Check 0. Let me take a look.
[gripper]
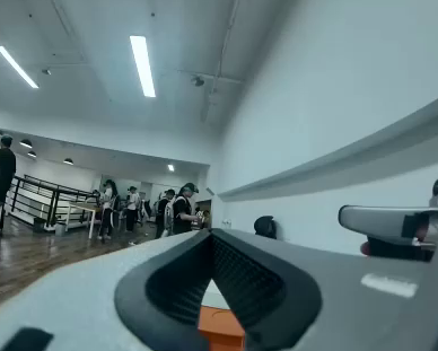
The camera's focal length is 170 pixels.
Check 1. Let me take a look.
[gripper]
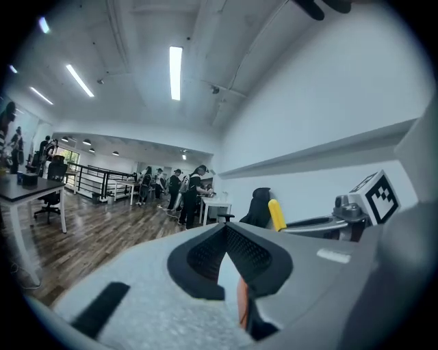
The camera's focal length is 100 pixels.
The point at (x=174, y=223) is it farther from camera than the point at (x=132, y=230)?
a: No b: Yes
b: Yes

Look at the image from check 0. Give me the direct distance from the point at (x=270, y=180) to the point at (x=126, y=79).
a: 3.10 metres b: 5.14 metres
a: 3.10 metres

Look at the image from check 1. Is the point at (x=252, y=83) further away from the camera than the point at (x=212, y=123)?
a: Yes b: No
b: No

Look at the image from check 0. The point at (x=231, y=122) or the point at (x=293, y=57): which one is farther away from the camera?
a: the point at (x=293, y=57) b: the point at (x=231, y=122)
b: the point at (x=231, y=122)

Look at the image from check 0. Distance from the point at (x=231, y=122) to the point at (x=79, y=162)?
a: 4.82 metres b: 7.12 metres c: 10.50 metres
a: 4.82 metres

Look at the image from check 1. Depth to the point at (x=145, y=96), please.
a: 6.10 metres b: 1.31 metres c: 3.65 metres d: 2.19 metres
d: 2.19 metres

